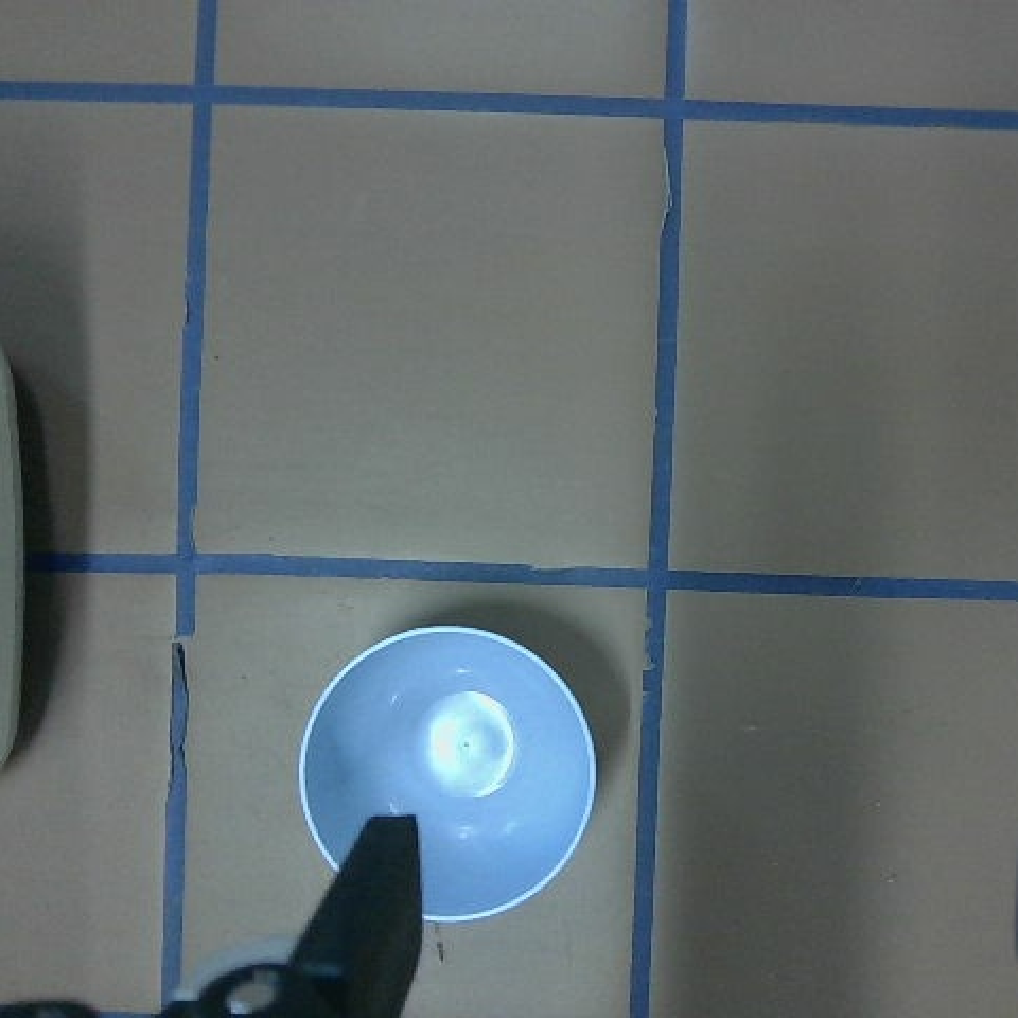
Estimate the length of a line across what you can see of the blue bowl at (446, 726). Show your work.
Real size ≈ 13.7 cm
Edge pixels: (320, 698), (579, 839)
Apparent size = √((579 − 320)² + (839 − 698)²) = 295 px
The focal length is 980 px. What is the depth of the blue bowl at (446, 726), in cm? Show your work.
Depth = focal length × real size / apparent size = 980 × 13.7 / 295 = 45.5 cm
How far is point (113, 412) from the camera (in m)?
0.510
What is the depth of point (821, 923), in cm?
50.3
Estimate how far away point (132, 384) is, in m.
0.509
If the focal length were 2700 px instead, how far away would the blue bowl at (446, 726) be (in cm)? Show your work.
Depth = focal length × real size / apparent size = 2700 × 13.7 / 295 = 125.4 cm
